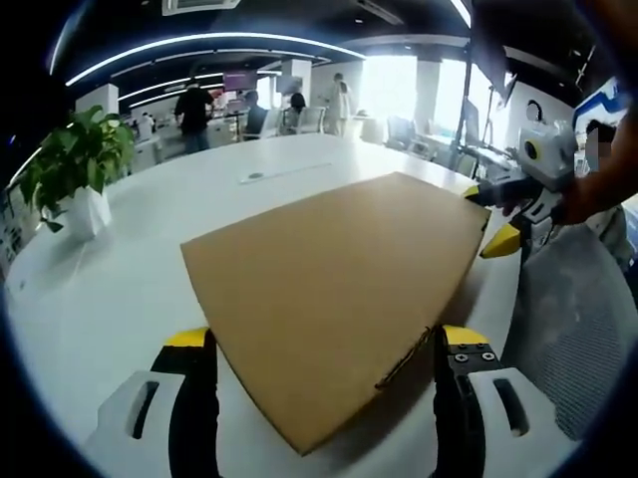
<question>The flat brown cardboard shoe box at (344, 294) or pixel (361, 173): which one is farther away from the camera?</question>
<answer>pixel (361, 173)</answer>
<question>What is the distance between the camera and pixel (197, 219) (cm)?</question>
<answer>33.1 cm</answer>
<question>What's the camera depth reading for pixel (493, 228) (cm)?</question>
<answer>36.7 cm</answer>
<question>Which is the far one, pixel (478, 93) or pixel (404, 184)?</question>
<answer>pixel (478, 93)</answer>
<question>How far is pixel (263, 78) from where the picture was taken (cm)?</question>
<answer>492.6 cm</answer>
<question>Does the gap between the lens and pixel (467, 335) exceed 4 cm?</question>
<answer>yes</answer>
